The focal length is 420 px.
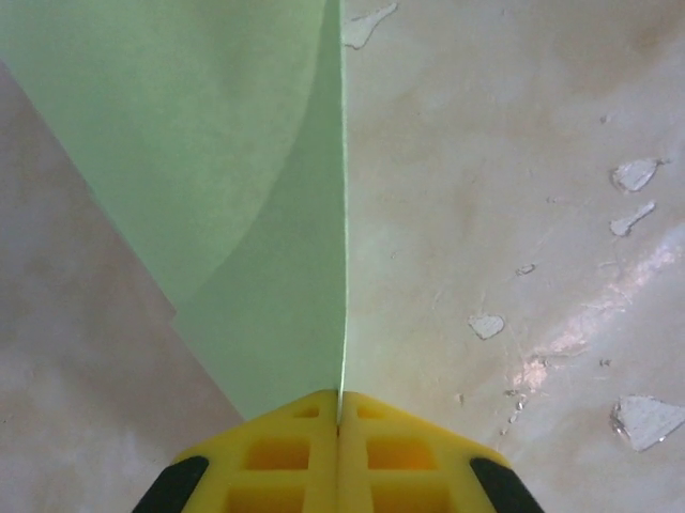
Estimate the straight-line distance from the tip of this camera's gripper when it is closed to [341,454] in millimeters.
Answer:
30

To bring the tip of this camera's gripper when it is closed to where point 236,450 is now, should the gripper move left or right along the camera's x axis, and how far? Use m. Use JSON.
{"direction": "left", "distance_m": 0.016}

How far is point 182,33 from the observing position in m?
0.11

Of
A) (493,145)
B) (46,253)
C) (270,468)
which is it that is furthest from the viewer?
(46,253)

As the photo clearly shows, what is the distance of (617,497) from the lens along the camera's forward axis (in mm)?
100

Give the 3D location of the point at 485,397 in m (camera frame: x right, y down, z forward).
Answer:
(0.037, 0.034, 0.104)

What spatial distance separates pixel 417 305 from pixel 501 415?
3.4 cm

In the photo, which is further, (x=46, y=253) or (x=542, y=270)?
(x=46, y=253)

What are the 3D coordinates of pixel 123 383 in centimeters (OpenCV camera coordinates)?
(-6.1, 3.6, 12.1)

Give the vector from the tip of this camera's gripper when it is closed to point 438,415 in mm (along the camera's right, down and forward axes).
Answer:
(25, 5, 12)

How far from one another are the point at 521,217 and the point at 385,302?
0.125ft

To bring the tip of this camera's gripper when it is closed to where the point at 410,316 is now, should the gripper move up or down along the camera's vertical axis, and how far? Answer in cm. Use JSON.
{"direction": "up", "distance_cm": 2.0}

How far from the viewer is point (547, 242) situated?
0.10 metres

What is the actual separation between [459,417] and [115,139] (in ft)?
0.38

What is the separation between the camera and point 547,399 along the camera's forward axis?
0.332 feet

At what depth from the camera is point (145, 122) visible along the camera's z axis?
11.2 cm

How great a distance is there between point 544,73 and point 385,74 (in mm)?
36

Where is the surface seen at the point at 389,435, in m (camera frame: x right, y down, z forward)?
(0.009, 0.030, 0.071)

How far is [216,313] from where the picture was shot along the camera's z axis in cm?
11.4

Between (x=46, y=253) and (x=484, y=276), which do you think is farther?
(x=46, y=253)

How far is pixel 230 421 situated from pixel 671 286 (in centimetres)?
11.4

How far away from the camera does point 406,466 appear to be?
2.87 inches

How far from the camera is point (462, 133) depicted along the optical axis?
10.0 cm

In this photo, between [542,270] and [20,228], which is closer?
[542,270]

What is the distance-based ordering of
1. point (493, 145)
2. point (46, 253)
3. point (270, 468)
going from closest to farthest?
point (270, 468)
point (493, 145)
point (46, 253)

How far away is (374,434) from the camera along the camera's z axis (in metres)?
0.07

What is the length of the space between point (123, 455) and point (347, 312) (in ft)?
0.26
